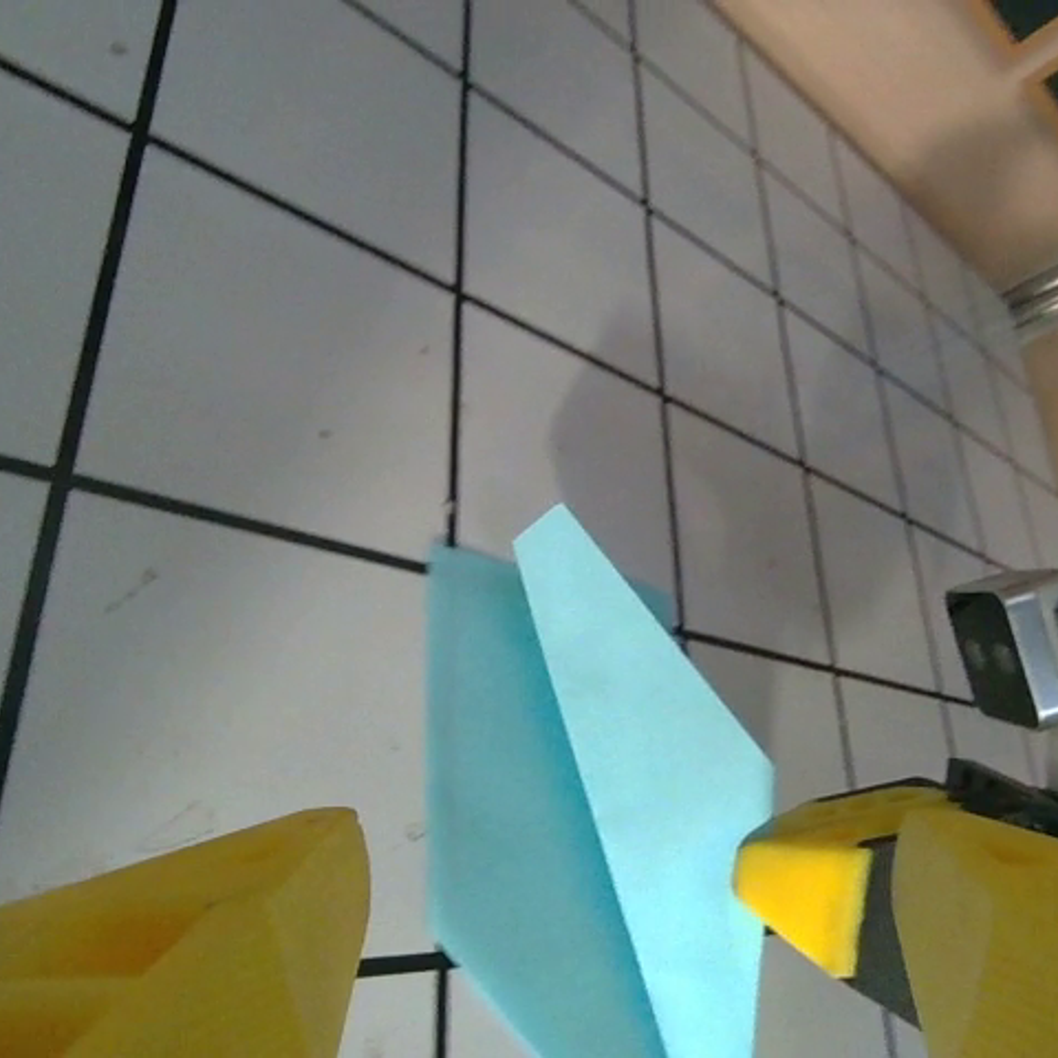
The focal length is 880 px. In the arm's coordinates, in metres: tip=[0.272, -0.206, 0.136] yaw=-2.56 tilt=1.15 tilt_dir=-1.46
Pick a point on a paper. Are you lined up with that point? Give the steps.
Paper: pixel (576, 816)
Spot straight below the gripper: (168, 913)
Error right in the image ≈ 0.107 m
Error up in the image ≈ 0.032 m
Image right, in the arm's axes = (cos(yaw), sin(yaw)) = (cos(-2.56), sin(-2.56)) = (-0.836, -0.549)
Image up, in the arm's axes = (-sin(yaw), cos(yaw)) = (0.549, -0.836)
Move = error right × image right + error up × image up = 0.107 × (-0.836, -0.549) + 0.032 × (0.549, -0.836) = (-0.072, -0.085) m
New position = tip + move = (0.272, -0.206) + (-0.072, -0.085) = (0.200, -0.291) m
Distance to move = √((-0.072)² + (-0.085)²) = 0.111 m
Lined up (within 0.02 m)? 0.111 ≥ 0.02, so no
